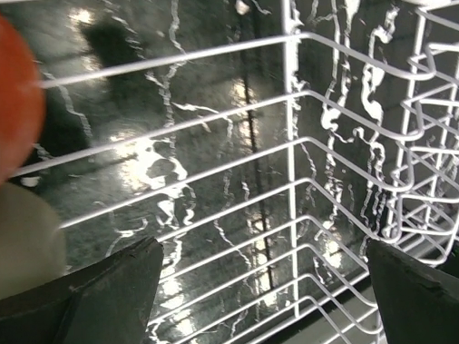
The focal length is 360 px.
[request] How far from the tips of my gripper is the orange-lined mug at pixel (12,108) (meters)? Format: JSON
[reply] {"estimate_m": 0.097}
